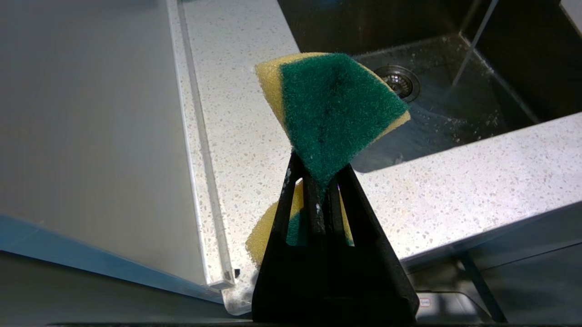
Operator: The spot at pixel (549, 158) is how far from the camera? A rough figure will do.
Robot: 13 inches
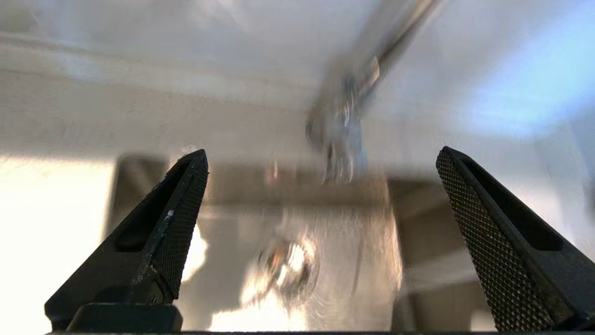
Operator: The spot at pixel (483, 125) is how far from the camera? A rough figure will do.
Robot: 21 inches
